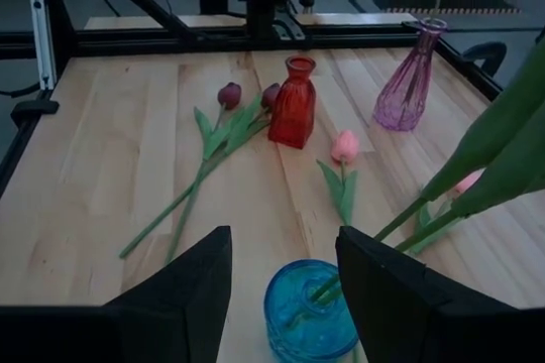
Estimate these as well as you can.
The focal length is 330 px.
Could you tell me how far to the left or right the blue vase @ (309, 307) is from the fingers?
Right by 24 mm.

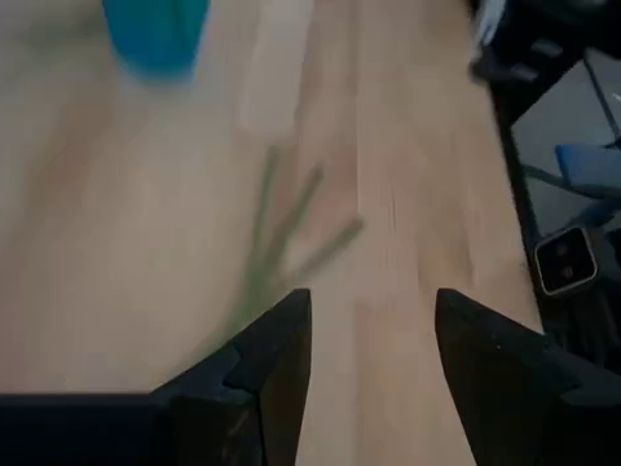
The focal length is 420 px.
Could you tell me how far to the left or right the stems @ (277, 246) is from the fingers?
Left by 48 mm.

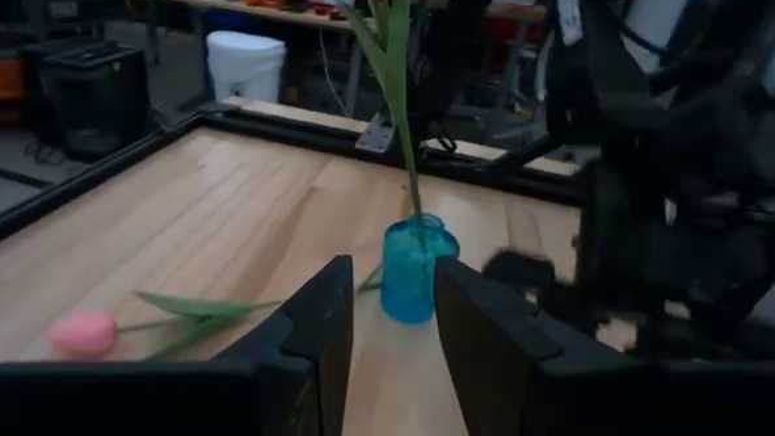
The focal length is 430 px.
Could you tell me how far to the left or right the blue vase @ (411, 268) is from the fingers?
Right by 35 mm.

